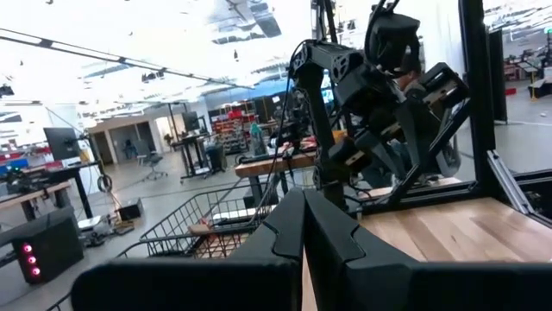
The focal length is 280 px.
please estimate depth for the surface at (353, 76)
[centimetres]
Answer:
35 cm
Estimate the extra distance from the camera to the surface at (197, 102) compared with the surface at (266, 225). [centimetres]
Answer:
507 cm
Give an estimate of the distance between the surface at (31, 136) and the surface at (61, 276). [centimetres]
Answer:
259 cm
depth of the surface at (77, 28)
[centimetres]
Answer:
391 cm
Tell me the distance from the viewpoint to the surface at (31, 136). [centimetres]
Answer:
414 cm
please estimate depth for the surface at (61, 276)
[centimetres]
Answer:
272 cm
